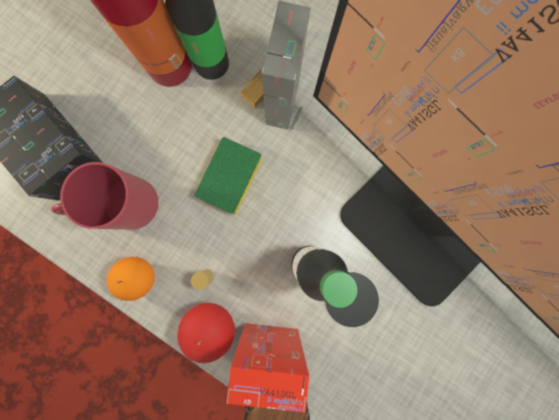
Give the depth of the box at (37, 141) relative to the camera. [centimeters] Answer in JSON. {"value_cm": 44.1}
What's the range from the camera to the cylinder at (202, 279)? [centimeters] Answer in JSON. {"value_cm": 44.7}
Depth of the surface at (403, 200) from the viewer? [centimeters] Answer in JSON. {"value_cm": 49.5}
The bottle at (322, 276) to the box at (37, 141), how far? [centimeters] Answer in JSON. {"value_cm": 45.0}
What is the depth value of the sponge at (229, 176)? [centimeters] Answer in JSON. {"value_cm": 47.3}
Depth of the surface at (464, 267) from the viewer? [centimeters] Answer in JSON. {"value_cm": 48.8}
